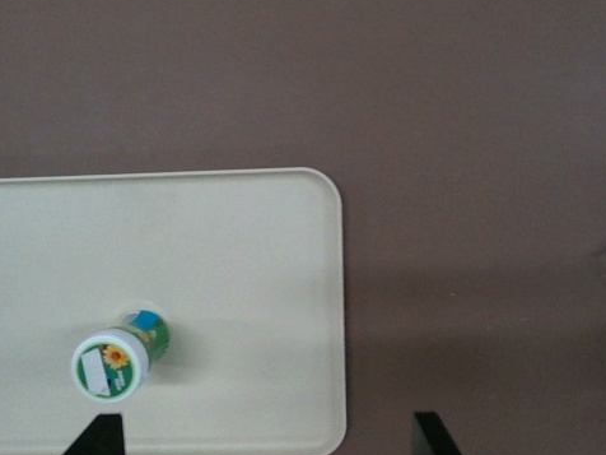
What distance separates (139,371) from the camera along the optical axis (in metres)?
0.357

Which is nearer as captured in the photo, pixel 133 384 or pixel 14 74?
pixel 133 384

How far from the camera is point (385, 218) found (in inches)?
17.19

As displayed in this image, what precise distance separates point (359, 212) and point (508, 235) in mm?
135

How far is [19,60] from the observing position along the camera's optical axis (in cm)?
42.9

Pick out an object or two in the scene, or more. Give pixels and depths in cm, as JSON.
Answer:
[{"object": "cream tray", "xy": [245, 233], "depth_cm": 43.8}]

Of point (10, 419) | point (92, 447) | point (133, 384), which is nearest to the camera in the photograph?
point (92, 447)

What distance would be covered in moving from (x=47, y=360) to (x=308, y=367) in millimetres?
245

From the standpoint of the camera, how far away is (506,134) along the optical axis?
428mm

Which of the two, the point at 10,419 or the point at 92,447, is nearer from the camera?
the point at 92,447

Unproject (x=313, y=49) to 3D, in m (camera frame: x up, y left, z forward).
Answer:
(0.152, -0.009, 0.424)

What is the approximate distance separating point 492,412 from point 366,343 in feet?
0.449

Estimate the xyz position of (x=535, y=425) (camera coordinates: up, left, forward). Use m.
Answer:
(-0.186, -0.219, 0.452)

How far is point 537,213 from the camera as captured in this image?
1.424 ft

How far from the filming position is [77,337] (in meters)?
0.449

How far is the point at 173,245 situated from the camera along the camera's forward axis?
0.440 m

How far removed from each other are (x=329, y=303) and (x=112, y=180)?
222mm

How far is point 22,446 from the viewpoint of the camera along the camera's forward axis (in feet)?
1.509
